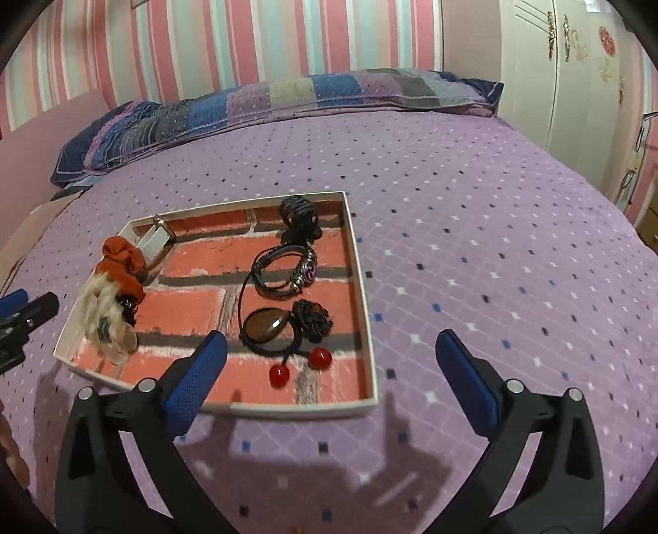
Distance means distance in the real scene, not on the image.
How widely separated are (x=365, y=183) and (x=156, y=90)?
5.503 feet

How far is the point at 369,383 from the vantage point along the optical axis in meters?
0.146

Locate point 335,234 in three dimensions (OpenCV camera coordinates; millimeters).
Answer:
(9, -31, 290)

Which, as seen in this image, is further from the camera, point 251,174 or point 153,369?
point 251,174

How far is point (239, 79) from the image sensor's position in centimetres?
114.6

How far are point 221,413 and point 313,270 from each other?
14.9 centimetres

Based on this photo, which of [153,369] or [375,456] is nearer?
[375,456]

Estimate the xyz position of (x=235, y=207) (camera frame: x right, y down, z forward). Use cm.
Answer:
(-11.9, -6.9, 30.4)

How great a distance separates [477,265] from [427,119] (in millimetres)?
677

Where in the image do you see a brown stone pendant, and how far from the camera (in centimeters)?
[265, 325], 19.7 centimeters

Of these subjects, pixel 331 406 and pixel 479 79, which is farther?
pixel 479 79

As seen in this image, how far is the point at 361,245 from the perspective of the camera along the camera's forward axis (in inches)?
10.82

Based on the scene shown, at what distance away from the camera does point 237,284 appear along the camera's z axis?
0.243m

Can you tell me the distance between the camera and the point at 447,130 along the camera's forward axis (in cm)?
60.3

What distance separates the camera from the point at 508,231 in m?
0.270

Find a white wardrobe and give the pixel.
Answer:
(575, 62)

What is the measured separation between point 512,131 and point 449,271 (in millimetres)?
885

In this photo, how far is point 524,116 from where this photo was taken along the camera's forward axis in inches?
30.83

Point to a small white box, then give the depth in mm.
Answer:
(154,242), 260 mm

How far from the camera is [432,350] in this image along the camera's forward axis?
0.179 m
